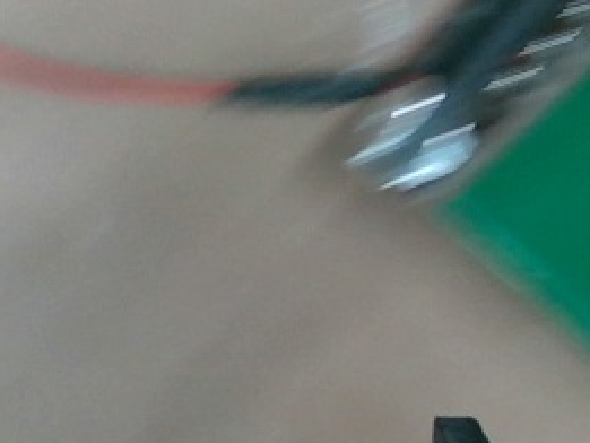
How far off is the point at (419, 220) from whoever took this picture? I need it in centimetres.
Answer: around 33.5 centimeters
Kindly provide the distance between the point at (419, 220) and the point at (573, 387). I need it in centimetres.
Answer: around 10.0 centimeters
Can you tell if the point at (561, 430) is closer to the camera than the point at (516, 229)? Reply YES or NO.
Answer: NO
